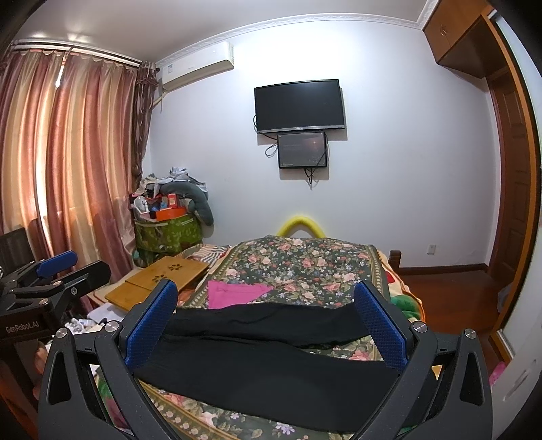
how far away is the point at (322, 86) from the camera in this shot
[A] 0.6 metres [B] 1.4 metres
[B]
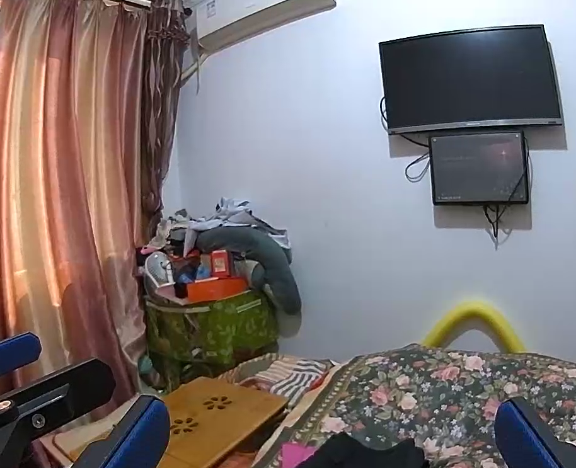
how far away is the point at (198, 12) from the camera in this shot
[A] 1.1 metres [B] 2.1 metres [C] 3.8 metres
[B]
